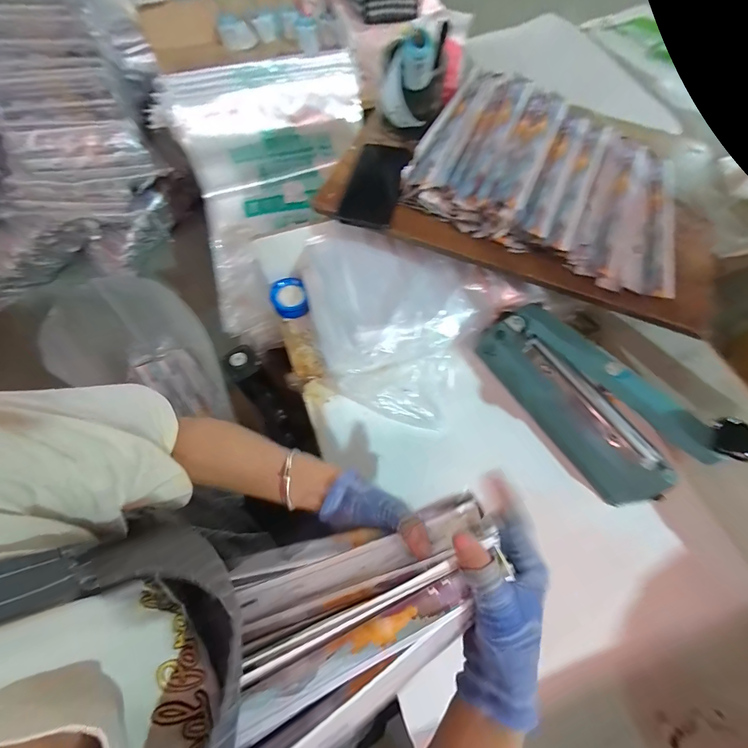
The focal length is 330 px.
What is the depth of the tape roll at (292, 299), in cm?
58.9
